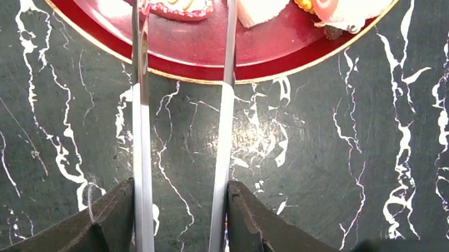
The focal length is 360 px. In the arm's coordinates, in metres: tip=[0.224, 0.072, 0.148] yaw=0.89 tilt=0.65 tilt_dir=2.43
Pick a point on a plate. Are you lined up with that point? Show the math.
Plate: pixel (281, 46)
Where the gripper would land if lowered straight down: (181, 129)
Offset right in the picture: about 0.076 m
Offset up in the picture: about 0.063 m
Picture right, in the arm's axes = (cos(yaw), sin(yaw)) = (cos(0.89), sin(0.89)) = (0.629, 0.777)
Picture up, in the arm's axes = (-sin(yaw), cos(yaw)) = (-0.777, 0.629)
Move = offset right * picture right + offset up * picture up = 0.076 * (0.629, 0.777) + 0.063 * (-0.777, 0.629) = (-0.001, 0.099) m
Target = tip + move = (0.224, 0.072) + (-0.001, 0.099) = (0.223, 0.171) m
Length of the move = sqrt((-0.001)^2 + 0.099^2) = 0.099 m
Lined up (within 0.02 m)? 0.099 >= 0.02, so no
